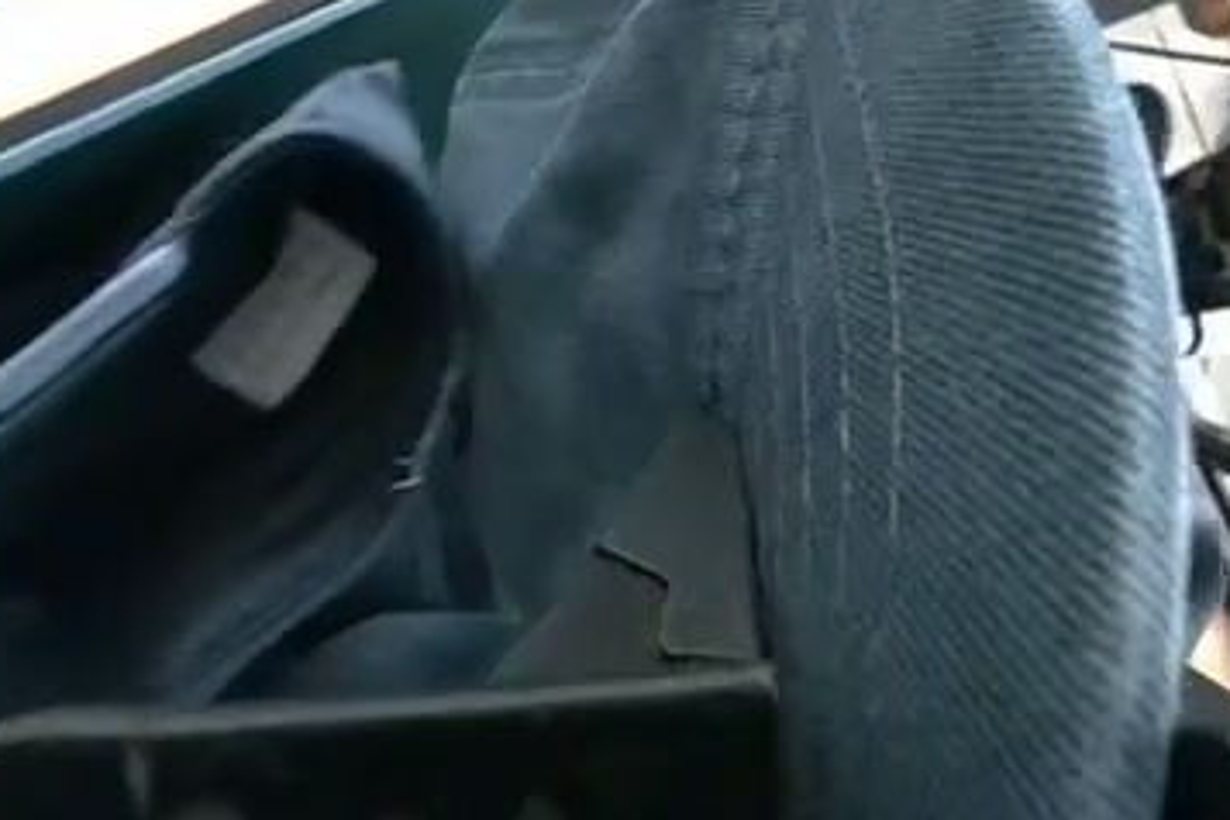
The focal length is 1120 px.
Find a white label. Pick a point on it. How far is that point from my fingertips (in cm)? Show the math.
Where the fingertips would meet: at (834, 491), depth: about 11.0 cm
White label: at (287, 311), depth: about 16.1 cm
Forward = object depth - fingertip depth = 16.1 - 11.0 = 5.1 cm
Right of the fingertips: about -7.4 cm
Down from the fingertips: about -1.7 cm
Total distance = sqrt(forward^2 + right^2 + down^2) = sqrt(5.1^2 + (-7.4)^2 + (-1.7)^2) = 9.1 cm
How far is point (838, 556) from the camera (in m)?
0.074
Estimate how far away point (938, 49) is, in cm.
8.3
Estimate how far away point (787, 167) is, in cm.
9.7
